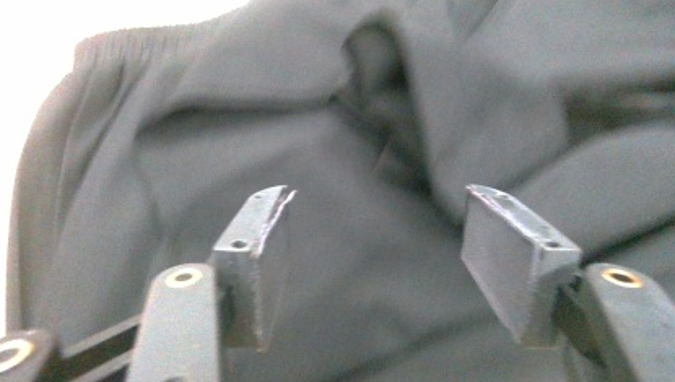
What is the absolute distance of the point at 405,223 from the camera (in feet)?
0.544

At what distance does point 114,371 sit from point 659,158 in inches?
8.93

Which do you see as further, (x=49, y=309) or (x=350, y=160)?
(x=350, y=160)

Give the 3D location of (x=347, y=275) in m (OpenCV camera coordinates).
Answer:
(0.004, 0.035, 0.146)

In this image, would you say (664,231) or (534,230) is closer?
(534,230)

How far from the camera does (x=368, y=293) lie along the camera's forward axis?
0.141m

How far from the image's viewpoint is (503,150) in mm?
178

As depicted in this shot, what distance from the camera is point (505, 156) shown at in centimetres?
17.7

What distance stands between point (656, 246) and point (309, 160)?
16.4 cm

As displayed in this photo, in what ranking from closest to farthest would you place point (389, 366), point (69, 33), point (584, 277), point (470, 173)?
point (584, 277), point (389, 366), point (470, 173), point (69, 33)

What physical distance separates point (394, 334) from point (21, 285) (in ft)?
0.515

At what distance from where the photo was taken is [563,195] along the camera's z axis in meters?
0.164

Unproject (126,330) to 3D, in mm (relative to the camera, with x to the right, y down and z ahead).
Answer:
(-40, 27, 67)

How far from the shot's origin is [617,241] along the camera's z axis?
15.7 centimetres

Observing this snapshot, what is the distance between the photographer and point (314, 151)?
0.593 ft

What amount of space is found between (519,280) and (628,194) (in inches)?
5.14

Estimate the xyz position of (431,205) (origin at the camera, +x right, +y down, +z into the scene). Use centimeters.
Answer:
(4.6, 0.7, 17.1)

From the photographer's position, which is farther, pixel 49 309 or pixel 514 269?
pixel 49 309

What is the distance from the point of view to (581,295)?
6.5 centimetres

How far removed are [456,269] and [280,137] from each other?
0.351 feet

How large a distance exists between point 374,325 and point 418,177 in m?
0.076

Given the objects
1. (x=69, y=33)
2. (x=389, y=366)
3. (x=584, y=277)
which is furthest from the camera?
(x=69, y=33)

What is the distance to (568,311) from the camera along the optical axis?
0.066m
